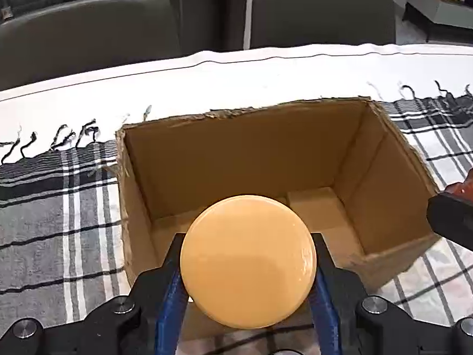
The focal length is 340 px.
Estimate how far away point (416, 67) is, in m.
0.638
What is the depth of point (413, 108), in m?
0.538
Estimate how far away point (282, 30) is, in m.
0.652
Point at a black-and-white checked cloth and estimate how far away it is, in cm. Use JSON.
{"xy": [55, 258], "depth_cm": 32.0}
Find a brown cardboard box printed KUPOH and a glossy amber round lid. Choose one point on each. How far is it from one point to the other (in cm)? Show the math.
Brown cardboard box printed KUPOH: pixel (334, 159), depth ≈ 36.0 cm
Glossy amber round lid: pixel (249, 263), depth ≈ 8.8 cm
Difference in the image plane ≈ 9.8 cm
Depth difference = 36.0 - 8.8 = 27.2 cm
Straight-line distance = √(difference in the image plane² + depth difference²) = √(9.8² + 27.2²) = 28.9 cm
